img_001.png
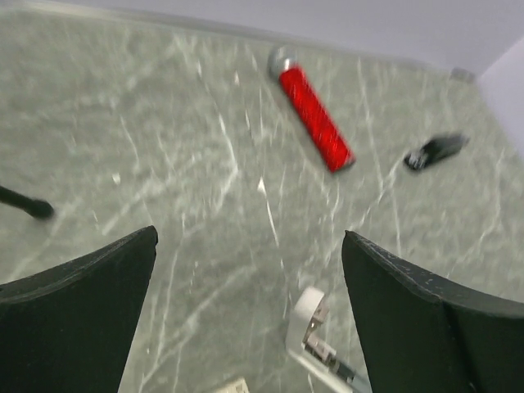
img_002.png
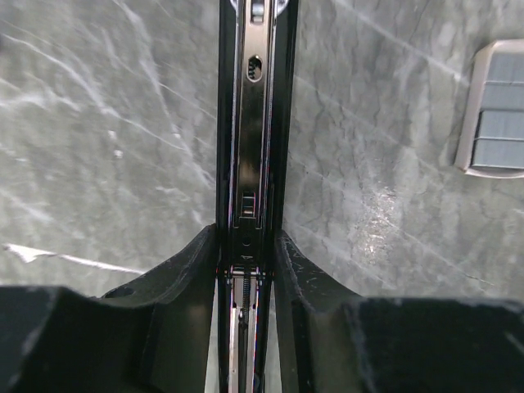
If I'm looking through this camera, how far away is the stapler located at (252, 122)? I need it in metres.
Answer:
0.135 m
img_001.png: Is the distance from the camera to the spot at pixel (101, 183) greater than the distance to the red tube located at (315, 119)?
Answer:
no
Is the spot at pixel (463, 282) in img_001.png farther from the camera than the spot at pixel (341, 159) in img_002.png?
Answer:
yes
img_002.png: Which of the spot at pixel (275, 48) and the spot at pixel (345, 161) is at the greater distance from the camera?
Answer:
the spot at pixel (345, 161)
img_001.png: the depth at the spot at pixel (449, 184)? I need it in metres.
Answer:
0.556 m
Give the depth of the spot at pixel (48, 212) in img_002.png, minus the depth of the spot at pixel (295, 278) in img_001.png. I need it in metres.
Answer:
-0.191 m
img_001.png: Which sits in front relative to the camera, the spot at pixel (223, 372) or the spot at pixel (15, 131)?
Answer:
the spot at pixel (223, 372)
